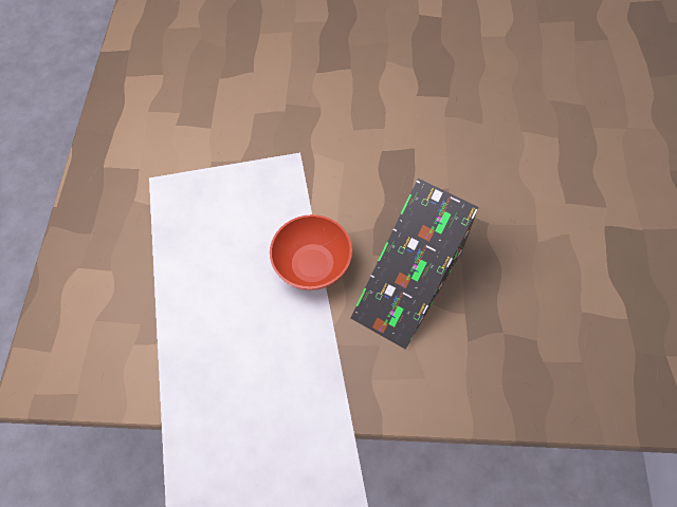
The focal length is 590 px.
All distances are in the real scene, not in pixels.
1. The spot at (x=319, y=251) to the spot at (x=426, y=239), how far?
around 15.6 cm
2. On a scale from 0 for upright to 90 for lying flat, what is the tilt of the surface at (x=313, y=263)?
around 90°
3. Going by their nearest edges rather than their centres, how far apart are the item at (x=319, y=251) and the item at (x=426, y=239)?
around 3.1 cm
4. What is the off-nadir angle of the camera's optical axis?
around 26°
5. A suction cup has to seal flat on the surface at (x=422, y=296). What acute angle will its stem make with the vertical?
around 35°
